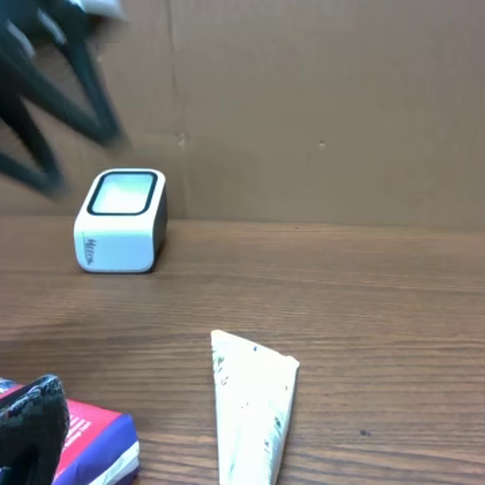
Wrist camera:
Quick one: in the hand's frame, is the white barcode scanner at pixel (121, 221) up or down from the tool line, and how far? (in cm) Down 11.3 cm.
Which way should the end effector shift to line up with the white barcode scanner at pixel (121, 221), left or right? Left.
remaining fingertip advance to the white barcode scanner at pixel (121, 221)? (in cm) 38.2 cm.
